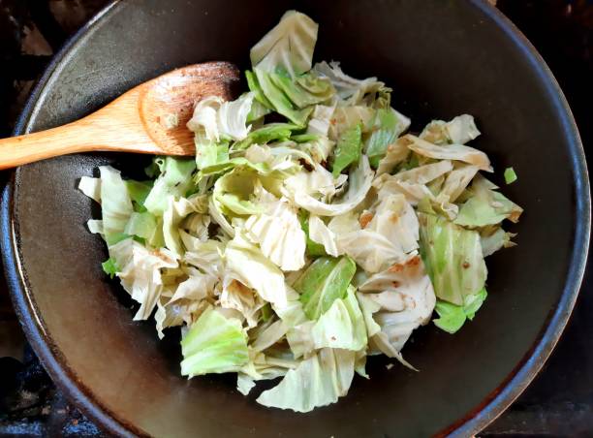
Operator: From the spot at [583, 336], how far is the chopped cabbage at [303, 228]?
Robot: approx. 18.1 centimeters
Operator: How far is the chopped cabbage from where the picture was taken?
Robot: approx. 46.4 centimeters
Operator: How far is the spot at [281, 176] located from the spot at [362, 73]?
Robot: approx. 8.0 centimeters
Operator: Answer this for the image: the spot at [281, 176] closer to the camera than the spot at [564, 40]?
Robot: yes
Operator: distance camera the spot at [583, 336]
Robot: approx. 52.2 centimeters
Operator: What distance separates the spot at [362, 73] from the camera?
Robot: approx. 49.8 centimeters
